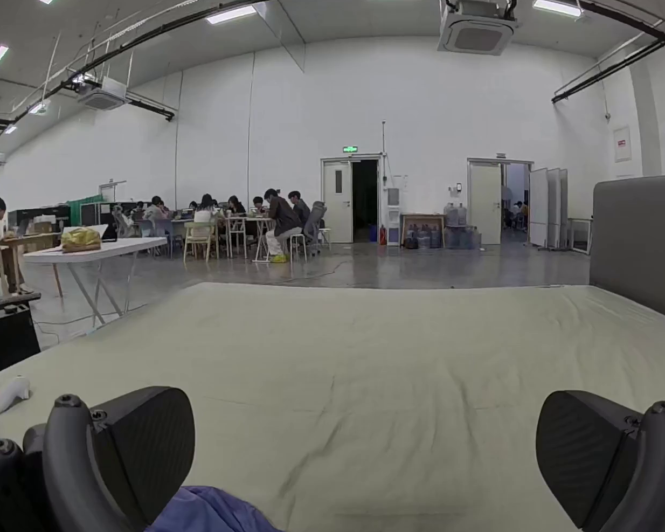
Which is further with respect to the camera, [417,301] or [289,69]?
[289,69]

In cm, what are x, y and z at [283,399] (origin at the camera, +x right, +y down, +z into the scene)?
(-9.8, 25.8, 55.7)

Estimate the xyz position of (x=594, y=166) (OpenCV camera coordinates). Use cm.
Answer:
(687.1, -256.2, 578.1)

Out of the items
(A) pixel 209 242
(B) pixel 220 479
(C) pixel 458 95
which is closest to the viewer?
(B) pixel 220 479

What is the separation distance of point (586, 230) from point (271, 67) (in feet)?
30.051

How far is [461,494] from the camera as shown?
30.0 centimetres

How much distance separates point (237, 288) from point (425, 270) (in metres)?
3.634

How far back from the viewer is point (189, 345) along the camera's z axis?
0.786m

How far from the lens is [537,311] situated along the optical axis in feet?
2.983

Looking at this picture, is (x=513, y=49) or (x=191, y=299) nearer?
(x=191, y=299)

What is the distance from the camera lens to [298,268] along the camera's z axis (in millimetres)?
4712

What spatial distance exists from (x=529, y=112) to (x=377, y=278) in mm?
6198

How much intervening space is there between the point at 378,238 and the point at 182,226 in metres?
4.431

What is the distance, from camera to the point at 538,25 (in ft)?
14.702

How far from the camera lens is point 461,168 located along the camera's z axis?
6.647 meters

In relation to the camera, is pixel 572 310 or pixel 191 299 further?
pixel 191 299

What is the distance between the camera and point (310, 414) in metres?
0.510

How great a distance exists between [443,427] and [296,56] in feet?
26.233

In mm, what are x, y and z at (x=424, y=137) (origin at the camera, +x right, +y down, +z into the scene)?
(2177, -3083, 6677)

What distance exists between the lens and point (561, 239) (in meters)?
5.517

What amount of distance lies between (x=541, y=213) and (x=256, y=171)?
7055mm

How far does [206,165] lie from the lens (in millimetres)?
7790

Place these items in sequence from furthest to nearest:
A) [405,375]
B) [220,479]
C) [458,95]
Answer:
[458,95] → [405,375] → [220,479]
